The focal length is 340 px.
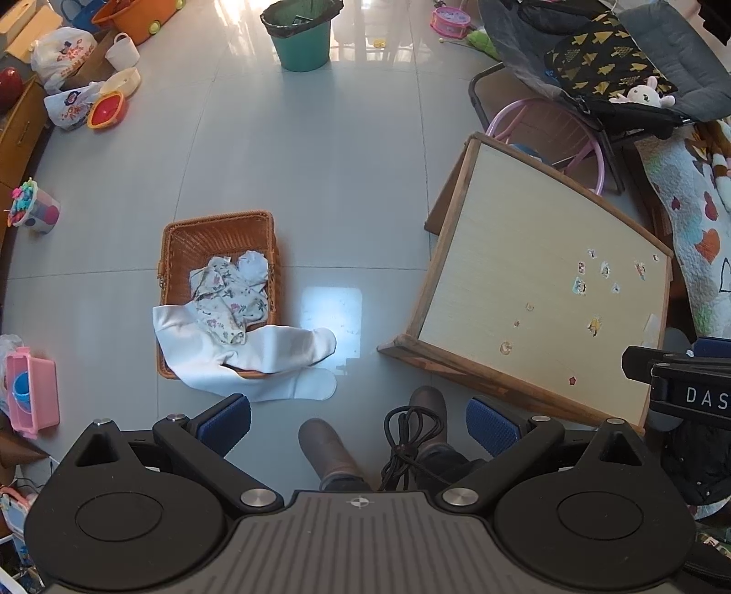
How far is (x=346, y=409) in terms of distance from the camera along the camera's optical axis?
2.983 feet

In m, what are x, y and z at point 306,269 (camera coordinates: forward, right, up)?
(0.955, -0.165, 0.127)

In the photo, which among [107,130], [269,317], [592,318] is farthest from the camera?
[107,130]

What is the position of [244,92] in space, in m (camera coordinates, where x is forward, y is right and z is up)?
(1.027, -0.453, 0.836)

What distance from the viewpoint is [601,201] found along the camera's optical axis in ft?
1.723

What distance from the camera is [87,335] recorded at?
89.3 cm

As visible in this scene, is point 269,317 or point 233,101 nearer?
point 269,317

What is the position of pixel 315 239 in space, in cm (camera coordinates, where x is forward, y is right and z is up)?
(96.6, -14.3, 21.7)

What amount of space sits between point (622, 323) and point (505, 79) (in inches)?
45.93

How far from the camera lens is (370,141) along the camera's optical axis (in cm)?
101.7

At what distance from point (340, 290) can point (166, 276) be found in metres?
0.480

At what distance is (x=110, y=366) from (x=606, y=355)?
4.389ft

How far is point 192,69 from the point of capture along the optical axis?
1.043 meters

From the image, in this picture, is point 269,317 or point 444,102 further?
point 444,102

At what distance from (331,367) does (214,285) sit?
0.397 meters

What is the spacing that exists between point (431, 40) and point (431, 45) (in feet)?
0.158

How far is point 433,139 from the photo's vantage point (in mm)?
1028

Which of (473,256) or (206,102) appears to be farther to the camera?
(206,102)

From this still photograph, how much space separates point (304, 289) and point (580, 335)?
712 millimetres

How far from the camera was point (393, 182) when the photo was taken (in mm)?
999

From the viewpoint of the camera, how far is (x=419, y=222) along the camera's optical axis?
984 millimetres

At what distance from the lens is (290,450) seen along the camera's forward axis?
2.911 feet

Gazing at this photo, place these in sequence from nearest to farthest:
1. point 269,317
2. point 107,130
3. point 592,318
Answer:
point 592,318 → point 269,317 → point 107,130
